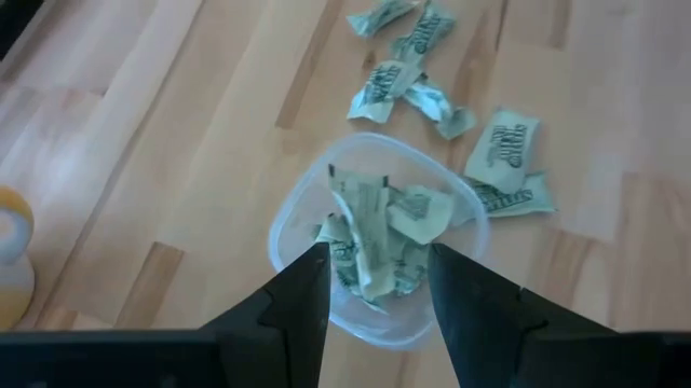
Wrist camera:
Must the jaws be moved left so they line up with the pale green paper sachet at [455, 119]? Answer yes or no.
No.

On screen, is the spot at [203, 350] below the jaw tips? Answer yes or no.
Yes.

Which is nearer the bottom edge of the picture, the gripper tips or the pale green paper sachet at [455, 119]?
The gripper tips are closer to the bottom edge than the pale green paper sachet at [455, 119].

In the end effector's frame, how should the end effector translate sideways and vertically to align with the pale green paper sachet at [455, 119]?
Move 55 millimeters right and 27 millimeters up.

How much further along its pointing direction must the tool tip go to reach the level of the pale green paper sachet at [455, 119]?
123 millimeters from the fingertips.

